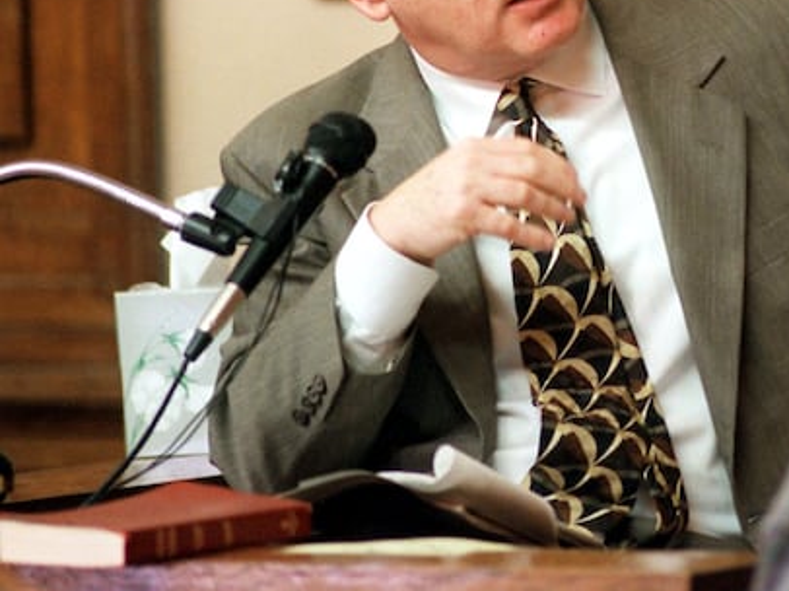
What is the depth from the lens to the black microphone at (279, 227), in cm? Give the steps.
Edge pixels: (375, 131), (184, 353)
True span across the line of sight: about 33.5 cm
Span in the image = sqrt((375 - 184)^2 + (353 - 131)^2) = 293 px
Focal length: about 4240 px
Depth = focal length * true span / span in the image = 4240 * 33.5 / 293 = 484.8 cm
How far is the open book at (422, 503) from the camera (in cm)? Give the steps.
Edge pixels: (290, 493), (593, 544)
True span across the line of sight: about 33.3 cm
Span in the image = sqrt((593 - 290)^2 + (544 - 493)^2) = 307 px
Depth = focal length * true span / span in the image = 4240 * 33.3 / 307 = 459.9 cm
